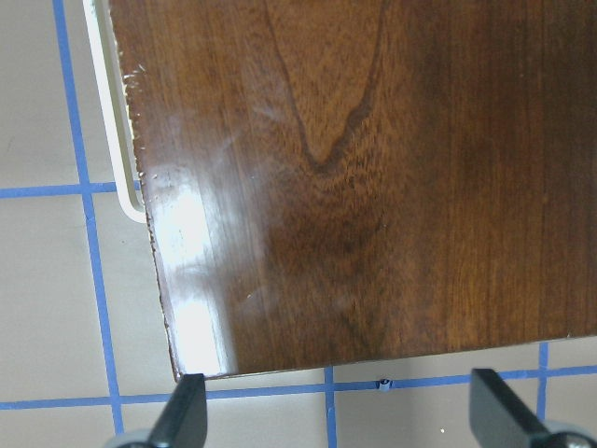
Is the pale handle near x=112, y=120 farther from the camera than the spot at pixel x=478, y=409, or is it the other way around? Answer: My answer is the pale handle near x=112, y=120.
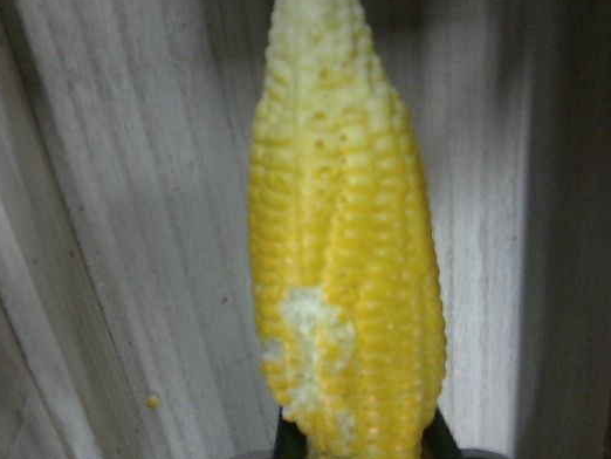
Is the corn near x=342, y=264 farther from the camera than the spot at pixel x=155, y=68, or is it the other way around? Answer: My answer is the spot at pixel x=155, y=68.
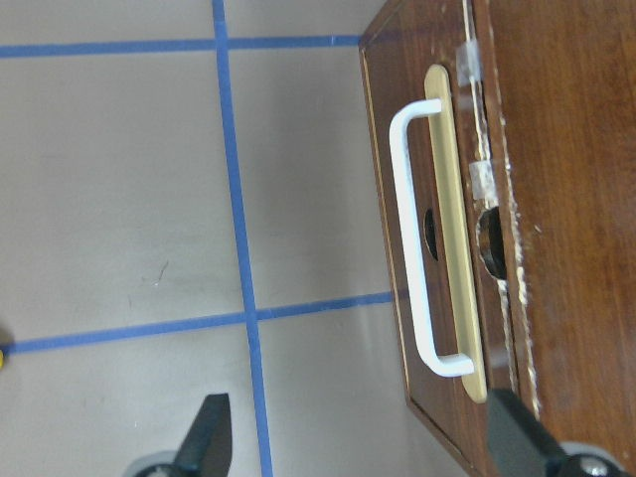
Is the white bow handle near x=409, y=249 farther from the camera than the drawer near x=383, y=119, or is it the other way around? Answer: My answer is the drawer.
